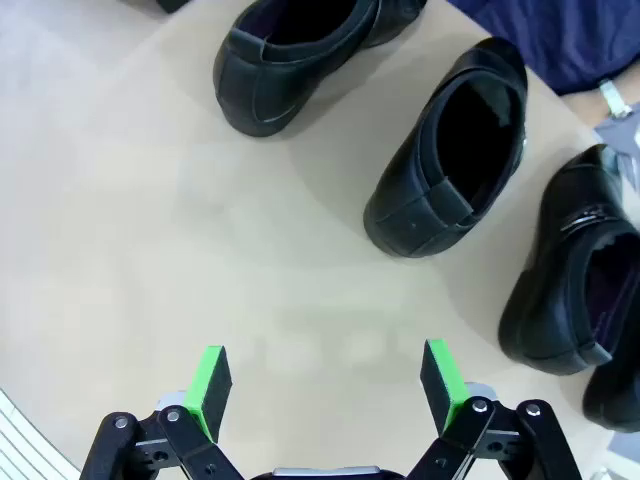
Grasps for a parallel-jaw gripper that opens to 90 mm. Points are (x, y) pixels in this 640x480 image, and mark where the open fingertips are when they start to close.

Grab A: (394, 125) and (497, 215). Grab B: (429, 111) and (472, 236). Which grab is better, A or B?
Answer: A

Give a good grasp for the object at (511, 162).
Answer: [[399, 121], [494, 208]]

